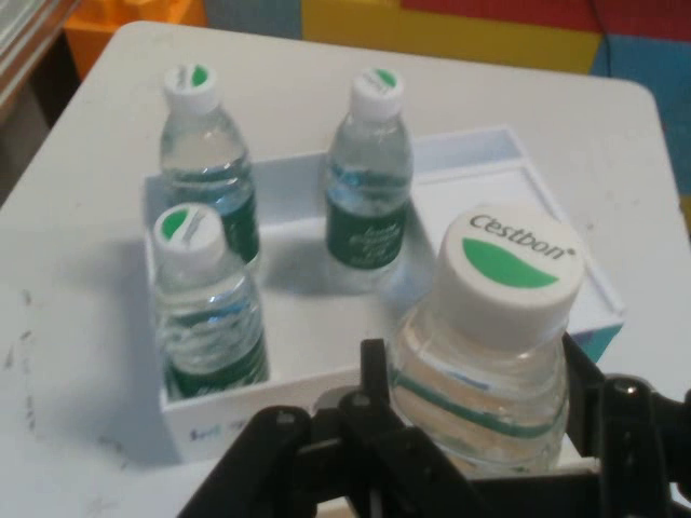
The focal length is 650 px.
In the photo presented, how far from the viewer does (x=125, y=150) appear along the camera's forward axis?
61.1 centimetres

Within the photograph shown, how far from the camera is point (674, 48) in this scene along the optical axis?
0.954 meters

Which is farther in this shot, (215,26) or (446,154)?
(215,26)

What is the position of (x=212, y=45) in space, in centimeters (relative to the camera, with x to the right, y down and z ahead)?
(-14.8, -23.4, 72.3)

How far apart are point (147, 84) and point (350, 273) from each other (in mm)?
332

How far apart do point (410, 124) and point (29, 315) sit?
0.386 m

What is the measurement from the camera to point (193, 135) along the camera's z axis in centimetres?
39.9

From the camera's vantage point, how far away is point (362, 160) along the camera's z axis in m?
0.417

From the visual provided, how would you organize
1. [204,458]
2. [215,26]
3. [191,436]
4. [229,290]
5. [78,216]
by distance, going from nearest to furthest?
[229,290], [191,436], [204,458], [78,216], [215,26]

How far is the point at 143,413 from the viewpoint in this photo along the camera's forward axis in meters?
0.450

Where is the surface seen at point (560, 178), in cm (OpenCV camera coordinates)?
(20.1, -7.5, 61.7)

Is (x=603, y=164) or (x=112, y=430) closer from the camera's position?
(x=112, y=430)

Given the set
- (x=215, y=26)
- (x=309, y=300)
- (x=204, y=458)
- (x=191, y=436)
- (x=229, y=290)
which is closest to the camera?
(x=229, y=290)

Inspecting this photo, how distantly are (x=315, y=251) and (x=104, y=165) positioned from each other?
21.7 cm

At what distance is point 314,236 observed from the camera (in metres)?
0.553

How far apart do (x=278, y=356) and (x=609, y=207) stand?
0.333 metres

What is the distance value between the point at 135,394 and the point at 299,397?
0.132m

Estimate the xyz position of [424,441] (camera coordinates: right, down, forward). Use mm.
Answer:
(13, 31, 111)

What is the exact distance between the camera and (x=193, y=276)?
0.319 m

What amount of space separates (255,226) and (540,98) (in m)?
0.372

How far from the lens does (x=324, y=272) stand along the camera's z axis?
530mm

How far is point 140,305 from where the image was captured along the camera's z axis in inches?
19.83

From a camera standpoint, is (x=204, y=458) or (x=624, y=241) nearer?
(x=204, y=458)
